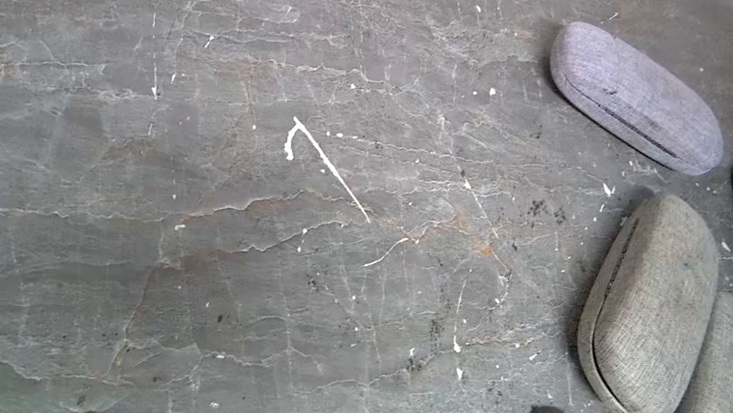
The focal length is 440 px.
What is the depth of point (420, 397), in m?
0.225
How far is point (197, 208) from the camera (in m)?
0.217
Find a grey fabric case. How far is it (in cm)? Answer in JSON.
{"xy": [616, 85], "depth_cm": 31.3}
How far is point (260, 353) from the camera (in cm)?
20.5
